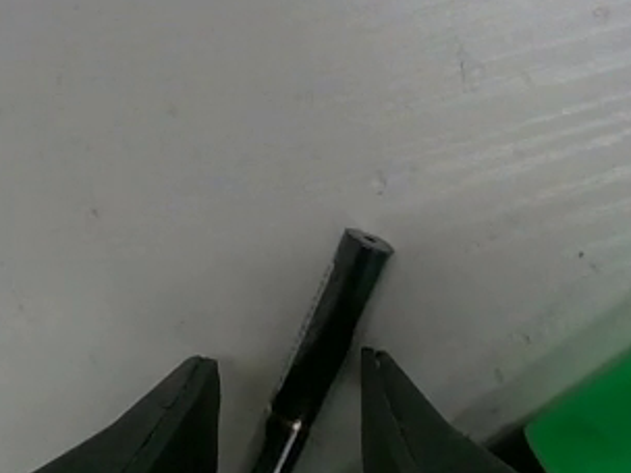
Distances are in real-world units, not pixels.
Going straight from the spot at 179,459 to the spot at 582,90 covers 0.09 m.
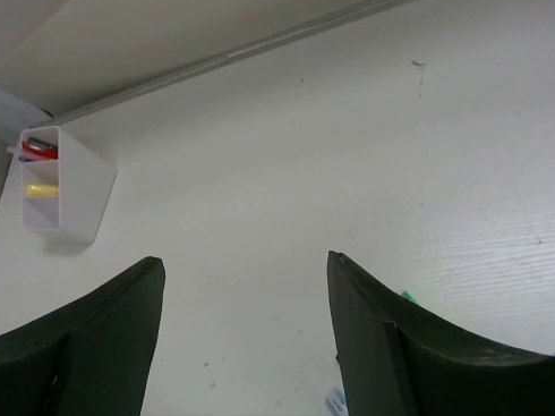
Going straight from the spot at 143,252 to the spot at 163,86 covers 0.32 m.
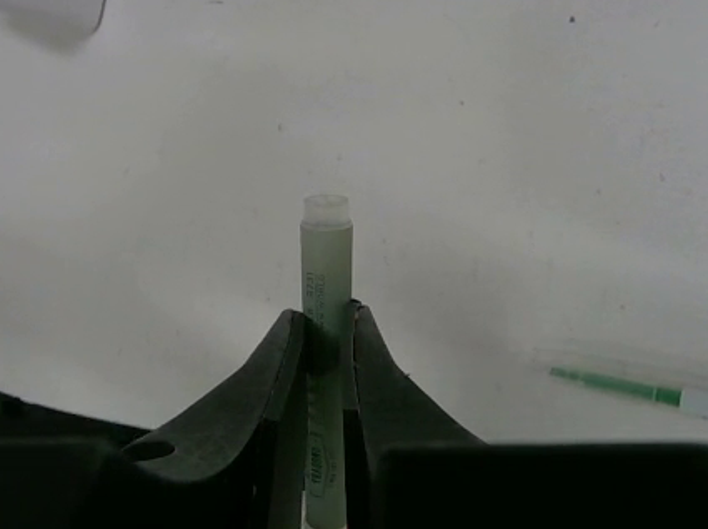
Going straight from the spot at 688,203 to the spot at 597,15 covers 0.07 m.
